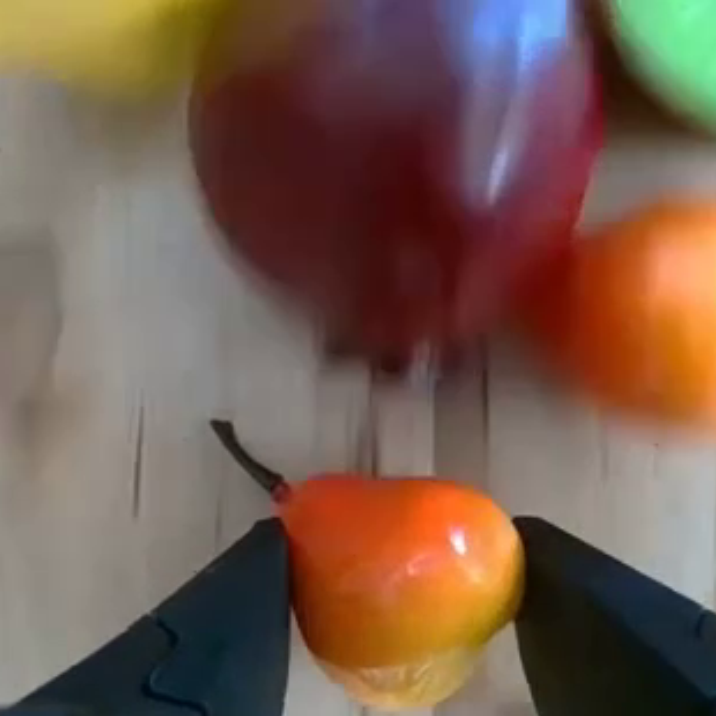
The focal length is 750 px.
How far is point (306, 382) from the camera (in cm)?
11.6
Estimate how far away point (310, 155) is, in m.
0.072
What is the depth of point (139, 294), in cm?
11.5
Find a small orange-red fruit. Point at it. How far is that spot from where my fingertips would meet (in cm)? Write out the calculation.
Where the fingertips would meet: at (414, 544), depth: about 10.9 cm
Small orange-red fruit: at (398, 576), depth: about 8.4 cm
Ahead = object depth - fingertip depth = 8.4 - 10.9 = -2.5 cm
Right of the fingertips: about -0.4 cm
Down from the fingertips: about -0.1 cm
Distance = sqrt(ahead^2 + right^2 + down^2) = sqrt((-2.5)^2 + (-0.4)^2 + (-0.1)^2) = 2.5 cm
